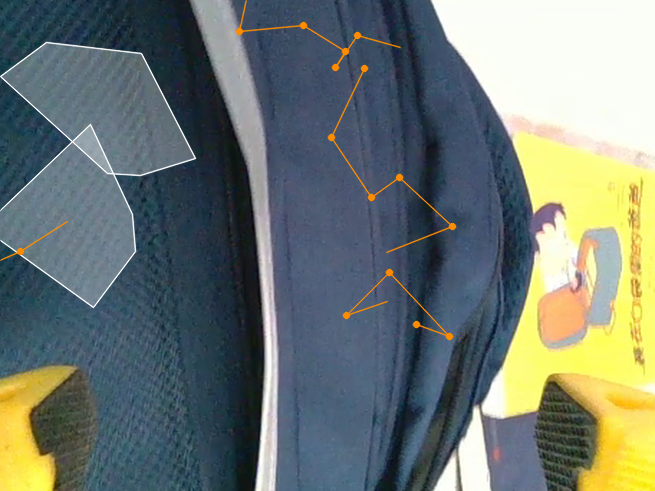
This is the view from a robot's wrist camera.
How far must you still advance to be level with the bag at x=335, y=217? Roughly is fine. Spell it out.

Six centimetres

